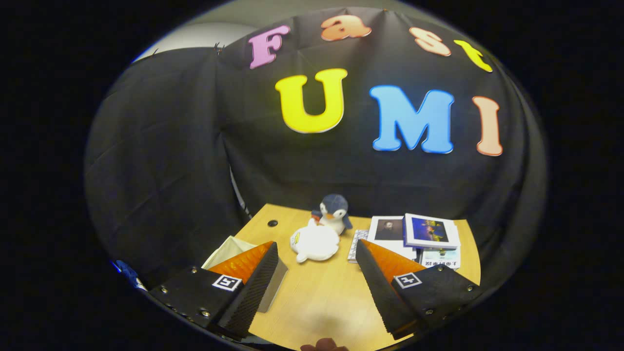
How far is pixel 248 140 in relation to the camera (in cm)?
87.3

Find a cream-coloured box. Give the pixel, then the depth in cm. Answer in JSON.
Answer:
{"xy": [226, 251], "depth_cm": 45.0}

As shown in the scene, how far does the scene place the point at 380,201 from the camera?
28.41 inches

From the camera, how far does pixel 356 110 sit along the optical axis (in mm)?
581

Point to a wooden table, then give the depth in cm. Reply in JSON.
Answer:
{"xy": [322, 292], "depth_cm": 40.8}

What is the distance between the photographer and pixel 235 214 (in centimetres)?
113.5

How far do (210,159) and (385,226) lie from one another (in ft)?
3.645

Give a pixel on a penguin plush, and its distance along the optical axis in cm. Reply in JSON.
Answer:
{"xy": [334, 210], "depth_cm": 55.5}

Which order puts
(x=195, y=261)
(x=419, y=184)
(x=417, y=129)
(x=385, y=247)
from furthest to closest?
(x=195, y=261) → (x=419, y=184) → (x=417, y=129) → (x=385, y=247)

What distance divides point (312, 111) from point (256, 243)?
0.742 m

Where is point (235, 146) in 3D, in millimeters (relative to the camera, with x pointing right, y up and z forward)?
(-545, 272, 938)

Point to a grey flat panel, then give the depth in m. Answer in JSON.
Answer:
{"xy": [274, 285], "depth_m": 0.402}

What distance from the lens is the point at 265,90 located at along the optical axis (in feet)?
2.251

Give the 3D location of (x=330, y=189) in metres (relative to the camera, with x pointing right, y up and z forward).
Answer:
(0.065, -0.047, 0.806)

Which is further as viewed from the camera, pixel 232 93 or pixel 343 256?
pixel 232 93

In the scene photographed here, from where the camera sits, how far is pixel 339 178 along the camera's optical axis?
75.5cm

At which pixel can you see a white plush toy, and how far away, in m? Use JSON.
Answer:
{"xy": [316, 242], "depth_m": 0.518}

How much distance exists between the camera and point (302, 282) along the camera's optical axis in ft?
1.496

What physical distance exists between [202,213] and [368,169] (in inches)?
41.93

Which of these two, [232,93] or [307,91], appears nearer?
[307,91]

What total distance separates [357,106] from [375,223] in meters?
0.549

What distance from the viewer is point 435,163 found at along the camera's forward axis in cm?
53.5
